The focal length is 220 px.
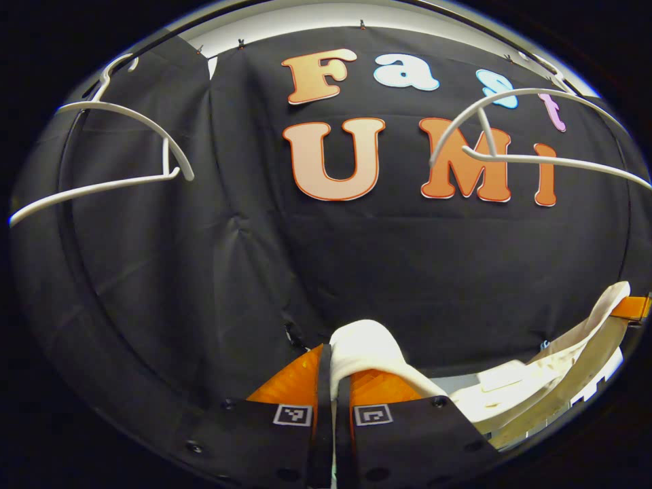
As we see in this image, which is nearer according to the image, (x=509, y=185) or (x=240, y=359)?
(x=509, y=185)

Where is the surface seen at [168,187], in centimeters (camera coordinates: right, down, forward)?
(-49.5, -20.5, 52.4)

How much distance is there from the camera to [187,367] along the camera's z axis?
476 millimetres

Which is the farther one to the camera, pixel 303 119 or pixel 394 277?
pixel 394 277

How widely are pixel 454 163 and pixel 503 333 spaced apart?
1042mm

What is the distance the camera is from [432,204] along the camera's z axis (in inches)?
26.58

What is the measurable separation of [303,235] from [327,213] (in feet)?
0.489

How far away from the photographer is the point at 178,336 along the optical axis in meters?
0.492

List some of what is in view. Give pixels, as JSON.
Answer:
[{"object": "cream garment", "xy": [531, 387]}]

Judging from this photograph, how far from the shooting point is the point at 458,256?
0.717m

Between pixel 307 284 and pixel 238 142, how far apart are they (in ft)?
2.519

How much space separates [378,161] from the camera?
26.28 inches

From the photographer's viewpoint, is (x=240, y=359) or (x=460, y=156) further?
(x=240, y=359)

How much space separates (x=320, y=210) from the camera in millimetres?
791

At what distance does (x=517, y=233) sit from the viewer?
24.48 inches

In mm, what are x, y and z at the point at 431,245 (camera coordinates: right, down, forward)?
(387, 3, 729)

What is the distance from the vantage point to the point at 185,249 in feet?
1.977

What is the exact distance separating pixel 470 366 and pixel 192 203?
1727mm
